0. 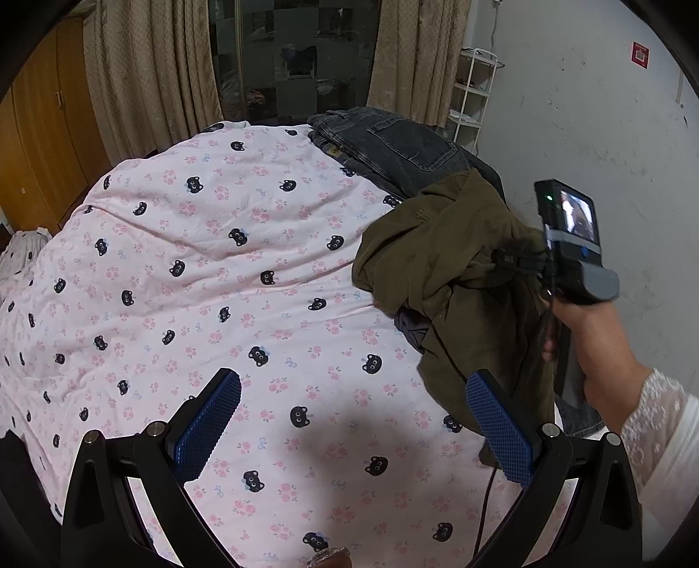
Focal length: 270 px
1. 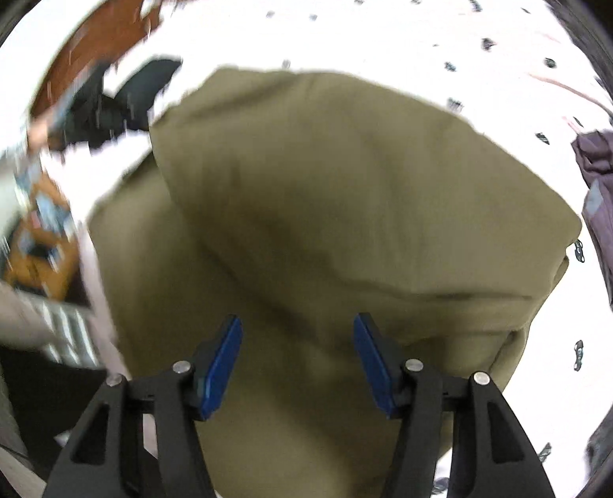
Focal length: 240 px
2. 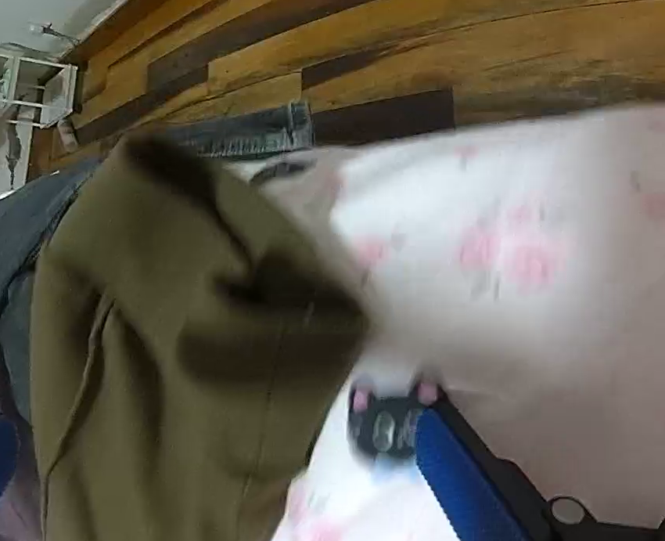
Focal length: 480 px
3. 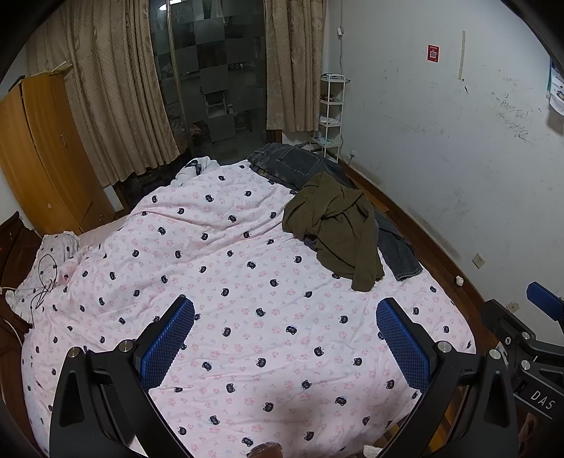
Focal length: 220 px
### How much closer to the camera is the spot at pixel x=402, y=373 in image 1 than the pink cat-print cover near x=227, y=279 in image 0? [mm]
377 mm

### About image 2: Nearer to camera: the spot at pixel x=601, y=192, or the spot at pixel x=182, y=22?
the spot at pixel x=601, y=192

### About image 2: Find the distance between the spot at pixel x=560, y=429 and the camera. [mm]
103 mm

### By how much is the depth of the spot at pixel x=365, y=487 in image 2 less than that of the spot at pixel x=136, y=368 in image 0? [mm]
230 mm

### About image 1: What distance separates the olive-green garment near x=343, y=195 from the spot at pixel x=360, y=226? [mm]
32 mm

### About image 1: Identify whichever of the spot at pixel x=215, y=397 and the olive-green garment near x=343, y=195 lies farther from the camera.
the olive-green garment near x=343, y=195

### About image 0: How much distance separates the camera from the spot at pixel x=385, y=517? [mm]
262 mm

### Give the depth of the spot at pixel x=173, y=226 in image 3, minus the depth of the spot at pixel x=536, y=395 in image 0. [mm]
453 mm

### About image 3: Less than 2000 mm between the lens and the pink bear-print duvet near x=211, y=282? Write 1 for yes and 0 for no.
1

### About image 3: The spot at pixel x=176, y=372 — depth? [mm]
532 mm

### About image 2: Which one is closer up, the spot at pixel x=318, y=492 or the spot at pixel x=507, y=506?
the spot at pixel x=507, y=506

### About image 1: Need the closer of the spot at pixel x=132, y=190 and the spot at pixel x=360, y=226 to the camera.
the spot at pixel x=360, y=226

